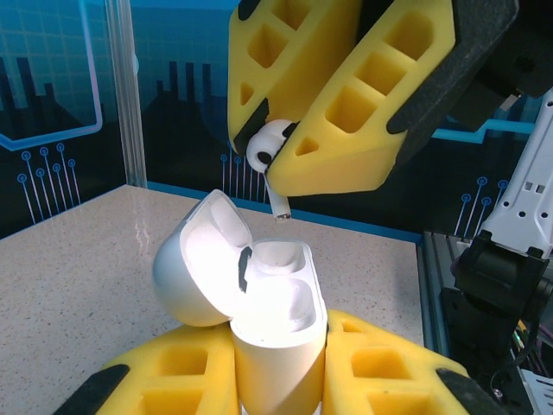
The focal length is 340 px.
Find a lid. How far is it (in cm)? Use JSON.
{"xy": [196, 284], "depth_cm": 6.1}
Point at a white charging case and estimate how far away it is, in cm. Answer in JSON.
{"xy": [216, 277], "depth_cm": 7.0}
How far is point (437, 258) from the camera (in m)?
0.619
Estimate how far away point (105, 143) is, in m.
0.803
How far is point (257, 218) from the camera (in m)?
0.726
